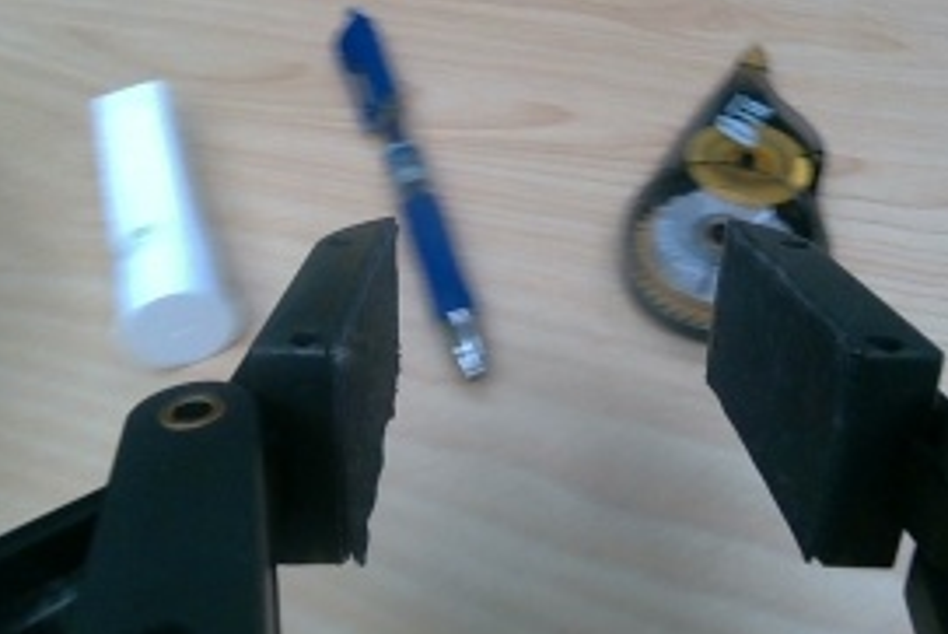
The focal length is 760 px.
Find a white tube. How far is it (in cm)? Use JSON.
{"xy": [159, 225], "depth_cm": 18.5}
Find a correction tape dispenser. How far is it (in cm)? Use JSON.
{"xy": [725, 187], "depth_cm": 18.9}
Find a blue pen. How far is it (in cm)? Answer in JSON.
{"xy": [414, 187], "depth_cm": 20.4}
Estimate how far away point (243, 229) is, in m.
0.21
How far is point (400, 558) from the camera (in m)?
0.15
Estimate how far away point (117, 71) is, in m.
0.26
